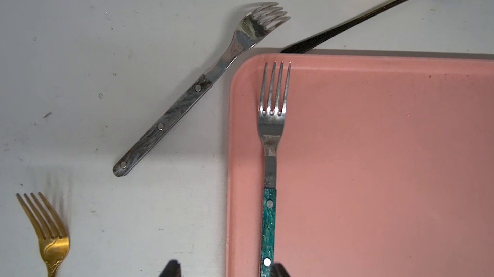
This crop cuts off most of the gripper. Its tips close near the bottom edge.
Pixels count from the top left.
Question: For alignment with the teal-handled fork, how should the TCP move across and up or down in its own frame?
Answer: Right 39 mm, then up 17 mm.

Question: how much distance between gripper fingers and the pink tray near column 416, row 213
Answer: 204 mm.

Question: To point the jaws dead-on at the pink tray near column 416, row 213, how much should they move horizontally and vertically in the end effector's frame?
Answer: Right 172 mm, then down 59 mm.

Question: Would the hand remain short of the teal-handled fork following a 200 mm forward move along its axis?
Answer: Nope.

